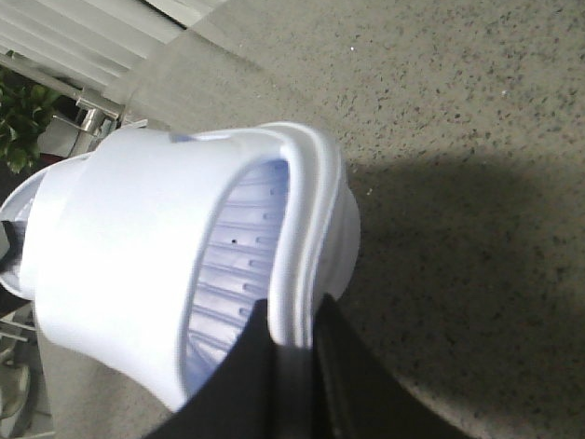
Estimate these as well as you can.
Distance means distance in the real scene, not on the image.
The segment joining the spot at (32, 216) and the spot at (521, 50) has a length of 25.4 centimetres.
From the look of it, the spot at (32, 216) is 23.7 centimetres from the camera.
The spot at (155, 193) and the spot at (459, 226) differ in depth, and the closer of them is the spot at (155, 193).
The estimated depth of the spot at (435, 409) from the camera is 18.5 centimetres.
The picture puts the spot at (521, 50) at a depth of 21.4 centimetres.
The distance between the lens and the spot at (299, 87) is 38.0 centimetres.
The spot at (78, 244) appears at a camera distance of 15.6 centimetres.
